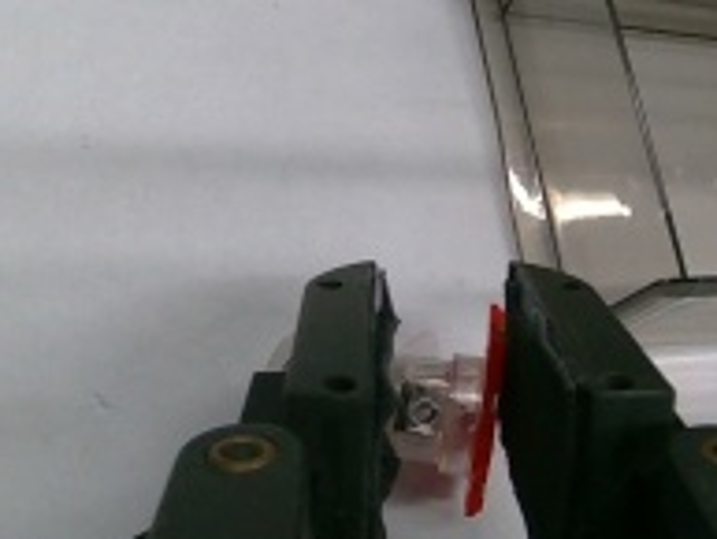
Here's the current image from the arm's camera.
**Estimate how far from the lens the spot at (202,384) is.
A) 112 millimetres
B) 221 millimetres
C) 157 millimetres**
A)

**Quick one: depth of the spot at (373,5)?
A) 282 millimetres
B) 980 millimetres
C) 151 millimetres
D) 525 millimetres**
C)

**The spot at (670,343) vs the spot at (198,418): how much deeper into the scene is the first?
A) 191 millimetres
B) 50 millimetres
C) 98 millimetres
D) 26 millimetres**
D)

